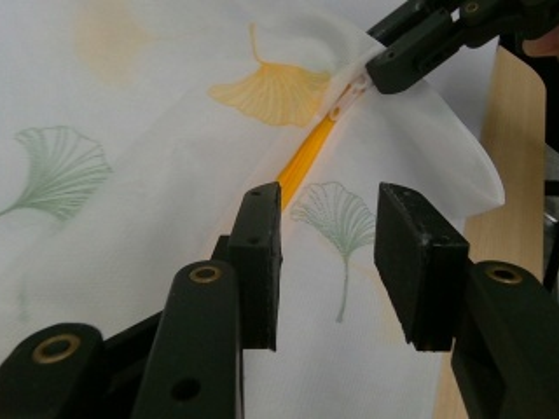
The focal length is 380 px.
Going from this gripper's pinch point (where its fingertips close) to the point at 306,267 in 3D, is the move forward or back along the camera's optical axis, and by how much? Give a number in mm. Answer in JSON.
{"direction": "forward", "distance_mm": 49}

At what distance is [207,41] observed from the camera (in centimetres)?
19.9

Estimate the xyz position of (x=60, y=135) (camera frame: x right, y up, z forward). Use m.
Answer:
(-0.086, 0.029, 0.152)

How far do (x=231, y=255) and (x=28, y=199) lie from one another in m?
0.102

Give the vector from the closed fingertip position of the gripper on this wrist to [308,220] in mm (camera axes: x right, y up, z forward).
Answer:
(0, -3, 60)

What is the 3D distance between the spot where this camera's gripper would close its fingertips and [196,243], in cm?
6.2

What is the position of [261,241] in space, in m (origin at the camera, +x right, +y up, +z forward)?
(-0.004, -0.007, 0.077)

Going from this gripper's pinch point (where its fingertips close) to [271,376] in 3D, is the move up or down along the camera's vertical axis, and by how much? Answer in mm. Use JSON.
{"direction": "down", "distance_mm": 59}

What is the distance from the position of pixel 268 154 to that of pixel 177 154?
0.041 meters

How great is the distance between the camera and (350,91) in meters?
0.193

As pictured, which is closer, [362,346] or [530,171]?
[362,346]

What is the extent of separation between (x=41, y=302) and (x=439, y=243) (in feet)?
0.404

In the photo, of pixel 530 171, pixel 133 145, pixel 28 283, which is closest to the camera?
pixel 28 283

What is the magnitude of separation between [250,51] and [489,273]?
0.176 meters

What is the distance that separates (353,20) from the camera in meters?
0.251

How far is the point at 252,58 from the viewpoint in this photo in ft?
0.665

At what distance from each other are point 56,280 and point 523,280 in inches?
5.30

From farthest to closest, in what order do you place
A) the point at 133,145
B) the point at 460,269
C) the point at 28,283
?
the point at 133,145, the point at 28,283, the point at 460,269

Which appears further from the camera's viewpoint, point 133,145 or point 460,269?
point 133,145

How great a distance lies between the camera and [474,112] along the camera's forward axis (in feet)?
0.835

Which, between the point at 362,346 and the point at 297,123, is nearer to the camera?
the point at 362,346

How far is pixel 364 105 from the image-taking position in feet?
0.649

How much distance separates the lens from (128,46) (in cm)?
18.1

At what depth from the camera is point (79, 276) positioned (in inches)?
5.20

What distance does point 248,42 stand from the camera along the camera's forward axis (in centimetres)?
20.7

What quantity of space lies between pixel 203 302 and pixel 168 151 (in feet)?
0.369

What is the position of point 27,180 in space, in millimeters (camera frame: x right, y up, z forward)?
(-92, 11, 141)
